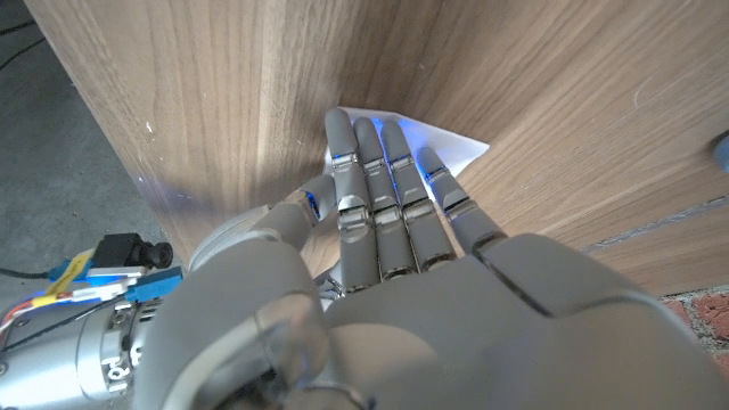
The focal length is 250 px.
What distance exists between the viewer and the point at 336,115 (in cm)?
14.1

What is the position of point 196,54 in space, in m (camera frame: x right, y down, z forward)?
(-0.088, -0.078, 0.137)

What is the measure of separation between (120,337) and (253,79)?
160mm

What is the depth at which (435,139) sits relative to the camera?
0.558ft

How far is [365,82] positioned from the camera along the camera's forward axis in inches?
5.64

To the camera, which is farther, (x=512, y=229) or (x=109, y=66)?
(x=512, y=229)

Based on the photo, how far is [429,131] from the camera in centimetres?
16.5

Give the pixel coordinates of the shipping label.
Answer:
(439, 145)

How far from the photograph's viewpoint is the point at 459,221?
10.8 cm

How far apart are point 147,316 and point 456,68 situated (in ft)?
0.76

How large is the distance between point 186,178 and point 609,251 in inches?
17.17

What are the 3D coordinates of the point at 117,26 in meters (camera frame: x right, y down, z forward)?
(-0.123, -0.087, 0.129)

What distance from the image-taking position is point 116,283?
16.1 centimetres

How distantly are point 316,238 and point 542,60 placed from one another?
0.813 ft

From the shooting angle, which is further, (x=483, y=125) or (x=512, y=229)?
(x=512, y=229)

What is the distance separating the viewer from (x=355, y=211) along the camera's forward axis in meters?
0.11

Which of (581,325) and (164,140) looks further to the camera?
(164,140)

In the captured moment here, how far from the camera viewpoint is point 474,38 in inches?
4.80
